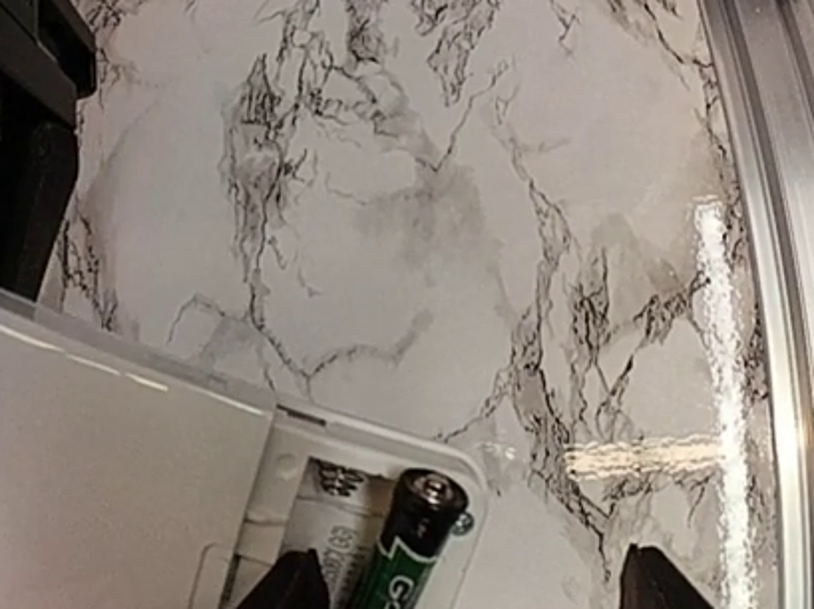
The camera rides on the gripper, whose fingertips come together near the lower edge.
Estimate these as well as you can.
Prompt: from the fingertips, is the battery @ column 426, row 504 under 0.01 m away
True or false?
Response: false

